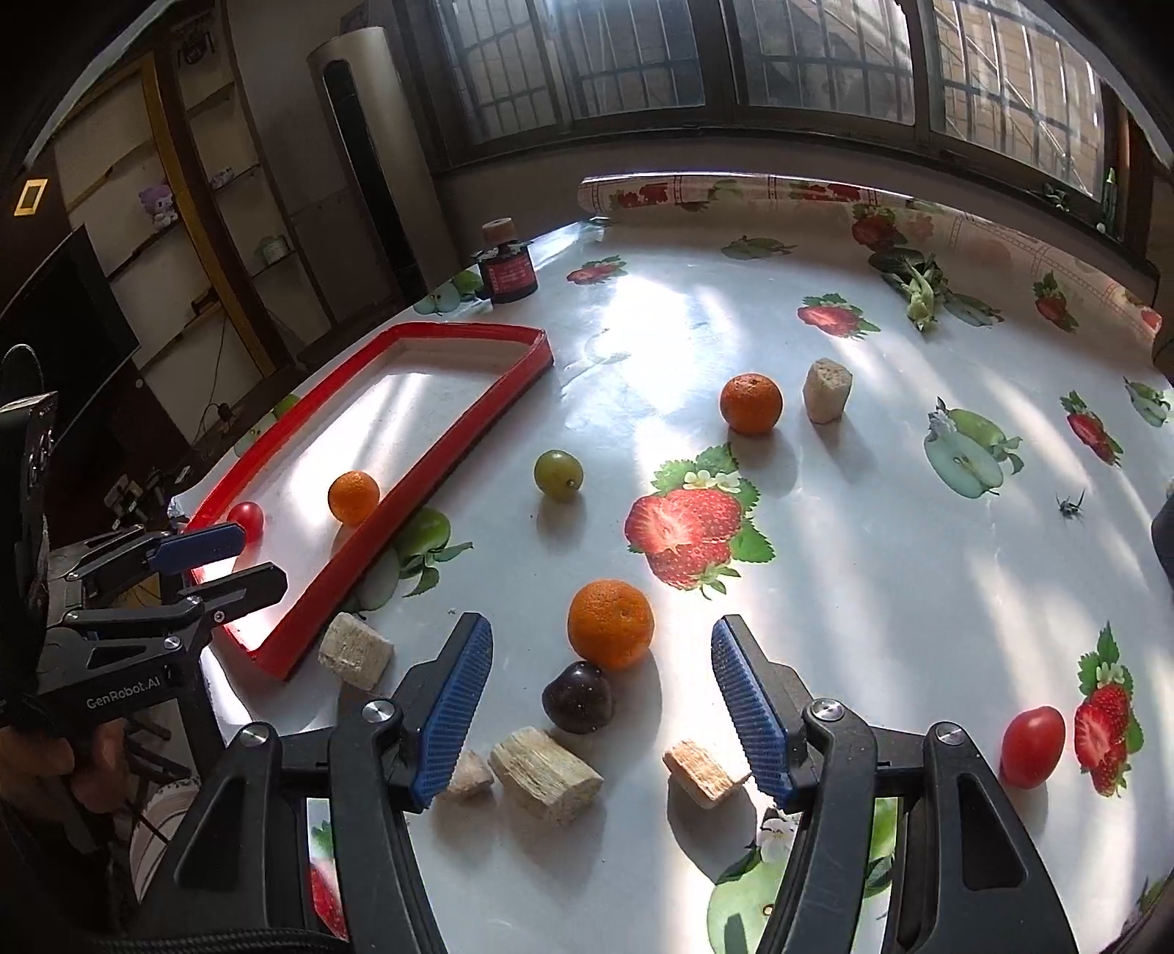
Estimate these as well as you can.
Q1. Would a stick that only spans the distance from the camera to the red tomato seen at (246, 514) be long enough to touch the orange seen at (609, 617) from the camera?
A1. yes

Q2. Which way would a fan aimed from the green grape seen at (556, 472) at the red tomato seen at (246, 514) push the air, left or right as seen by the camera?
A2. left

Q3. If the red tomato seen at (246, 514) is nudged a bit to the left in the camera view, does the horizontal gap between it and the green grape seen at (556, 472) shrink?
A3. no

